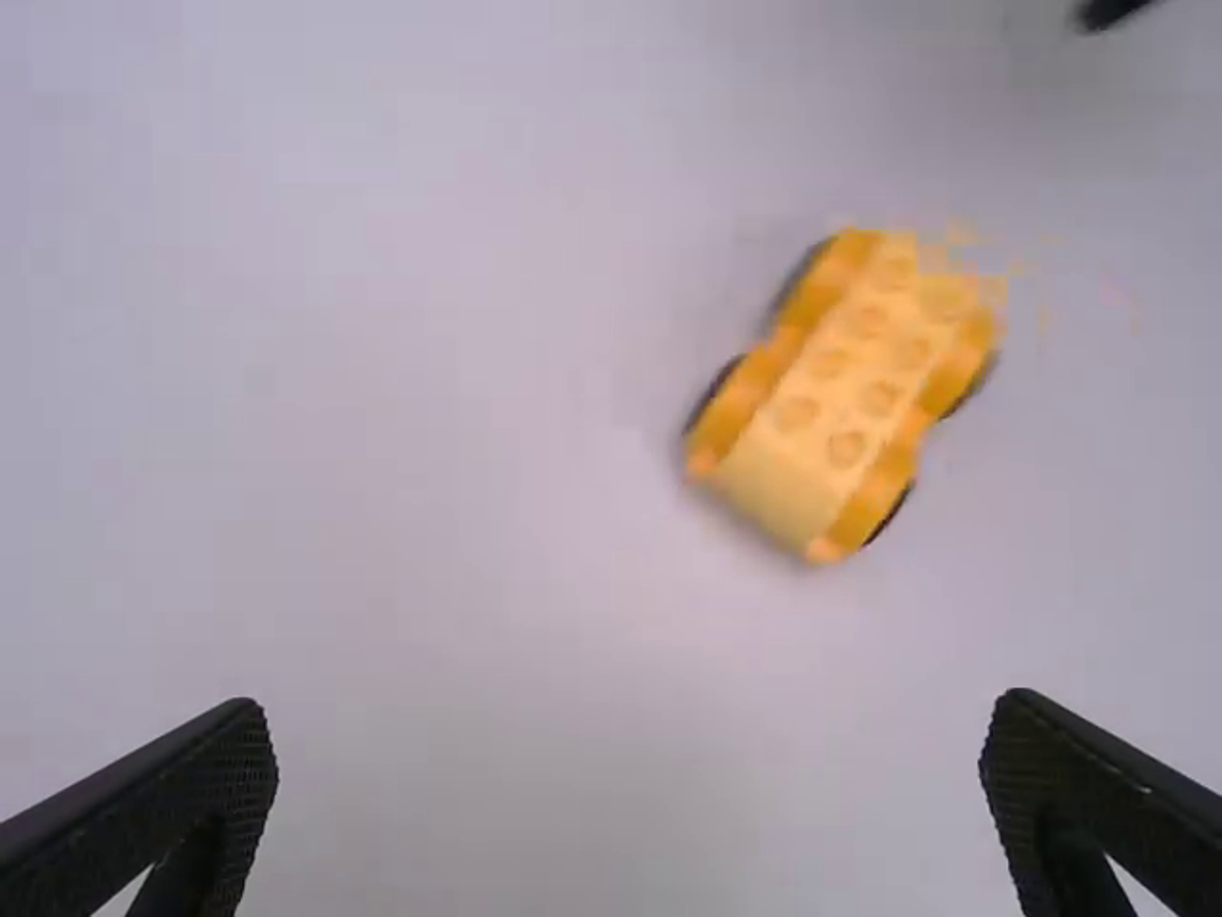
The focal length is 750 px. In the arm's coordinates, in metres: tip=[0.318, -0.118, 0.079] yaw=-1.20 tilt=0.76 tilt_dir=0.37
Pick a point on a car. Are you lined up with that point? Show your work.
Car: at (841, 392)
Spot straight below the gripper: (633, 715)
Error right in the image ≈ 0.054 m
Error up in the image ≈ 0.078 m
Image right, in the arm's axes = (cos(yaw), sin(yaw)) = (cos(-1.20), sin(-1.20)) = (0.362, -0.932)
Image up, in the arm's axes = (-sin(yaw), cos(yaw)) = (0.932, 0.362)
Move = error right × image right + error up × image up = 0.054 × (0.362, -0.932) + 0.078 × (0.932, 0.362) = (0.092, -0.022) m
Target = tip + move = (0.318, -0.118) + (0.092, -0.022) = (0.410, -0.140) m
Length of the move = √(0.092² + (-0.022)²) = 0.095 m
Lined up (within 0.02 m)? 0.095 ≥ 0.02, so no
